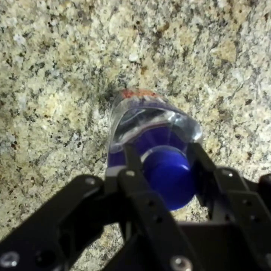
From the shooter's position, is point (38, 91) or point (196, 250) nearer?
point (196, 250)

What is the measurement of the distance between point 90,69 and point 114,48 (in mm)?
34

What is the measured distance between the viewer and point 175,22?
0.296 metres

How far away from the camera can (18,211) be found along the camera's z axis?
335 millimetres

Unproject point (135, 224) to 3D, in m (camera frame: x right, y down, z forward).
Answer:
(0.000, 0.030, 0.094)

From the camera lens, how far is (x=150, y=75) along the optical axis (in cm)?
30.7

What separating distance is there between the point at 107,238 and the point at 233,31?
28.6 centimetres

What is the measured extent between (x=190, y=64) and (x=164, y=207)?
9.48 inches

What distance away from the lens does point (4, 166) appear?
319 millimetres

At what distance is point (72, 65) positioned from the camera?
0.297 m

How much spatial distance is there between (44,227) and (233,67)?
284 millimetres

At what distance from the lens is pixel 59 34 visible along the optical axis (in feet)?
0.943

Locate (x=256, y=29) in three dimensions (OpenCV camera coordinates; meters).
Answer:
(0.128, -0.113, 0.305)

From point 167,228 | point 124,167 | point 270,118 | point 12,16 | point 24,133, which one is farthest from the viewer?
point 270,118

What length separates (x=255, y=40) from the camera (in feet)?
1.012

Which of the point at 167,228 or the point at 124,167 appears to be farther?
the point at 124,167

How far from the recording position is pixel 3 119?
0.999ft

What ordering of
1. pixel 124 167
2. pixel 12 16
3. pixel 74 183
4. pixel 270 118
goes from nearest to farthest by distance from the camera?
pixel 74 183
pixel 124 167
pixel 12 16
pixel 270 118

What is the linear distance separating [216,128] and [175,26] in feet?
0.406

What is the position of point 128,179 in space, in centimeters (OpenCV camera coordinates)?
(-0.3, 2.0, 12.2)

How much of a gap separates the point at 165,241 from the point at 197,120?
261 mm

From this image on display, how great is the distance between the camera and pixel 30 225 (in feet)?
0.294

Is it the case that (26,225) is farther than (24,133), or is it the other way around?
(24,133)
